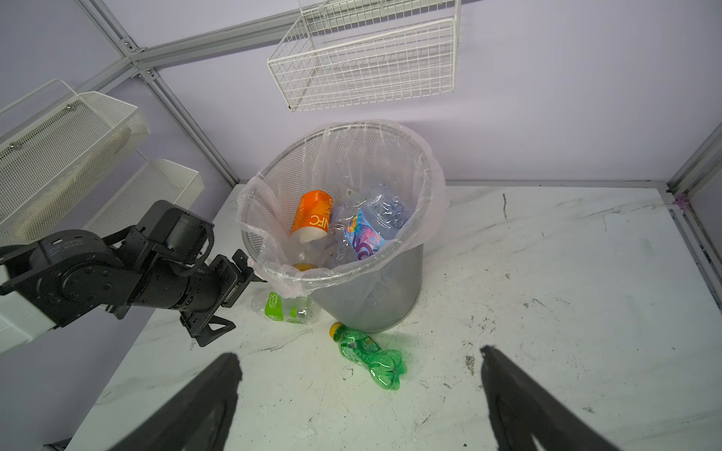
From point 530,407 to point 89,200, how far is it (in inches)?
31.72

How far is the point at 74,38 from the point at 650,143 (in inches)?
46.65

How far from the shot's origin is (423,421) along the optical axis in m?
0.397

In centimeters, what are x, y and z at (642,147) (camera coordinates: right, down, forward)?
(56.5, -12.9, 50.0)

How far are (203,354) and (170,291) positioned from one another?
0.314 meters

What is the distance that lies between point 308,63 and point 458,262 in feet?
1.553

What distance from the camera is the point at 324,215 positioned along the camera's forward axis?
1.357ft

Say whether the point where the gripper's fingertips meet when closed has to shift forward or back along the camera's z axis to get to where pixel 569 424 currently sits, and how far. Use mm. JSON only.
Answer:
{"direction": "back", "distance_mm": 35}

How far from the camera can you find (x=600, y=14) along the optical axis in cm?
37.3

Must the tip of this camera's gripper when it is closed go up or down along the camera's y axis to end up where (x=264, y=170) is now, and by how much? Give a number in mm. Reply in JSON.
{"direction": "up", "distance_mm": 121}

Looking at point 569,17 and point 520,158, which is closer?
point 569,17

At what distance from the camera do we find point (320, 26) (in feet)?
1.510

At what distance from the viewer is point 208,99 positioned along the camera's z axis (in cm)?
68.7

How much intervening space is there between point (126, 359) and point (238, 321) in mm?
288

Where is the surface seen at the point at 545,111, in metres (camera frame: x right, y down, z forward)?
(0.368, -0.195, 0.494)

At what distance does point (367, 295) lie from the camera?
0.343m

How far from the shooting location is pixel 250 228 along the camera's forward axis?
0.320 m

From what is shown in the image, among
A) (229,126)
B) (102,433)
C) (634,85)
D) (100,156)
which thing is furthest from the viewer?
(229,126)

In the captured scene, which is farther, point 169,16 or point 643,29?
point 169,16

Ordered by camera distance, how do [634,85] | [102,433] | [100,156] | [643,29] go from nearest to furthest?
1. [643,29]
2. [634,85]
3. [100,156]
4. [102,433]

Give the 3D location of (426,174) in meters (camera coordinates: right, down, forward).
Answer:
(0.085, -0.050, 0.308)

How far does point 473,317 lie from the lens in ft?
1.520

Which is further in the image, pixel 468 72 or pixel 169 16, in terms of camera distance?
pixel 169 16

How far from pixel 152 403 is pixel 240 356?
19.7cm

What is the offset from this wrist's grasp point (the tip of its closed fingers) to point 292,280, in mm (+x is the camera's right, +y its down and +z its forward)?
(-67, 12, 175)

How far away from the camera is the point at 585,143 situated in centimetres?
52.2

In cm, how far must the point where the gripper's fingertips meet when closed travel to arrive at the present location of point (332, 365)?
43.8
